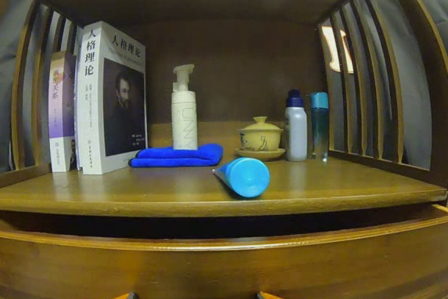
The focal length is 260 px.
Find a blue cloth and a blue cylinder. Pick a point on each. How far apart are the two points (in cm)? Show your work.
Blue cloth: pixel (156, 156), depth: about 39.1 cm
Blue cylinder: pixel (243, 173), depth: about 19.5 cm
Offset across the image: about 10.9 cm
Depth offset = 39.1 - 19.5 = 19.6 cm
Distance = sqrt(offset across the image^2 + depth offset^2) = sqrt(10.9^2 + 19.6^2) = 22.4 cm
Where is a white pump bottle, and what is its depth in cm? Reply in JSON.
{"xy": [184, 99], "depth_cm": 41.2}
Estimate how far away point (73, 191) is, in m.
0.247
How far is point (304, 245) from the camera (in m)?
0.131
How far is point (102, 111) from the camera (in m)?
0.330
